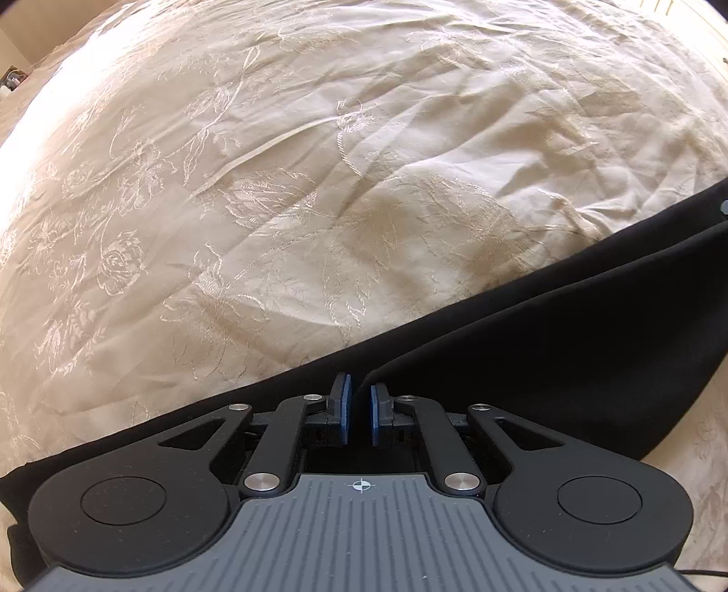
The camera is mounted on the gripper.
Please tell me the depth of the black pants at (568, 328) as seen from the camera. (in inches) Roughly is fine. 5
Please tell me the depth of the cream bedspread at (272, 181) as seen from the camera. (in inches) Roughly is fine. 8
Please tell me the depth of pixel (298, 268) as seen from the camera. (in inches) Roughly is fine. 7
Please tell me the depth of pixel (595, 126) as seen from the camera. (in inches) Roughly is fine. 8
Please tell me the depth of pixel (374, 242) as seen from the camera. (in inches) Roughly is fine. 7
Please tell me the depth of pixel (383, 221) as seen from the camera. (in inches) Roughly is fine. 7
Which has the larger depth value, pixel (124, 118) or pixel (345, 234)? pixel (124, 118)
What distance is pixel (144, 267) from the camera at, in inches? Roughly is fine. 8
